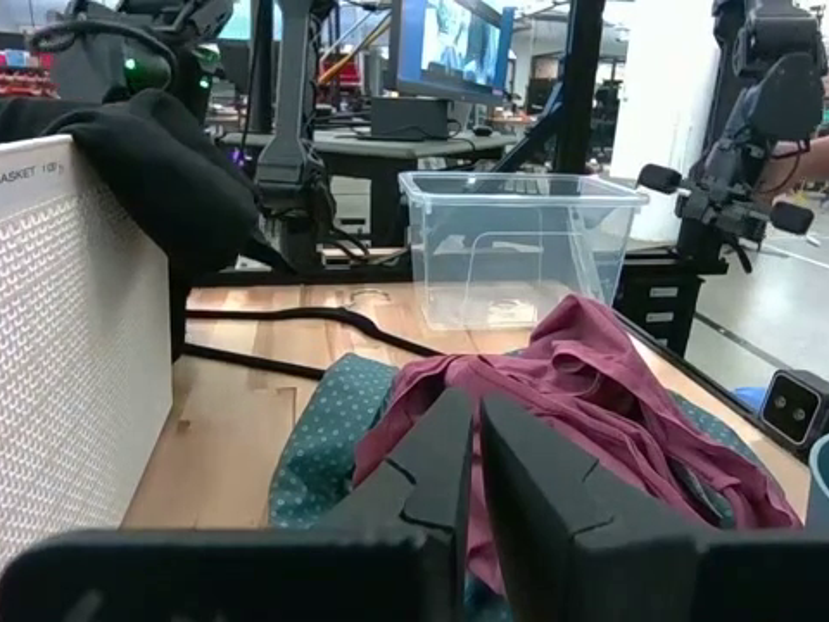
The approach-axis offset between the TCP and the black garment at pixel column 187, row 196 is 19 centimeters.
